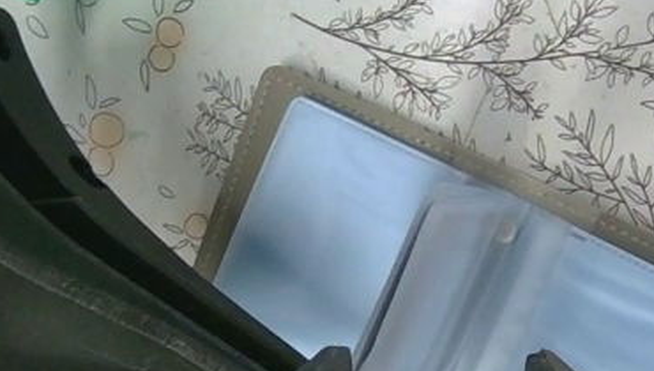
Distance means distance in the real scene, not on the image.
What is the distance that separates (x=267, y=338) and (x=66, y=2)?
14.4cm

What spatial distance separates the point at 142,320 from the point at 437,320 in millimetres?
86

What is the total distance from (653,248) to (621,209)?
1.5 centimetres

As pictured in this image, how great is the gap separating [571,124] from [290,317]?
0.318ft

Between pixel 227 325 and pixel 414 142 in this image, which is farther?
pixel 414 142

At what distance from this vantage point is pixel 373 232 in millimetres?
210

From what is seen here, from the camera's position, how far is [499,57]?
206 millimetres

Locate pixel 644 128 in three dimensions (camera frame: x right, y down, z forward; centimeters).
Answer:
(8.2, -1.5, 19.0)

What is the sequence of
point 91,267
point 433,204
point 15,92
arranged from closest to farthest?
point 91,267 → point 15,92 → point 433,204

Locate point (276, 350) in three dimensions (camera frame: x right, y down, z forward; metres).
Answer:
(-0.011, 0.036, 0.168)

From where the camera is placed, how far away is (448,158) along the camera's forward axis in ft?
0.673

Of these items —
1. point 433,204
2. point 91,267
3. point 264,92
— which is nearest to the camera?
point 91,267

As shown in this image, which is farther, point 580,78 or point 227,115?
point 227,115

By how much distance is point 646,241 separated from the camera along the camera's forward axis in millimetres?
184

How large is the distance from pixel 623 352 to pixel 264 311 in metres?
0.104

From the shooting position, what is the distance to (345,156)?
0.215m

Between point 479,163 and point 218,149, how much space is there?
8.0cm

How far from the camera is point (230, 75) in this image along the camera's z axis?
237mm

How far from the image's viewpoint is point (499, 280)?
0.657 ft

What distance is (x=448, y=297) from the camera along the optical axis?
8.08 inches

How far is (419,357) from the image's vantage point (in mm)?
206

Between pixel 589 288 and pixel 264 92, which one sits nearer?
pixel 589 288

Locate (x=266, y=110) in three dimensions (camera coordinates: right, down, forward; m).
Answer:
(-0.016, -0.021, 0.227)
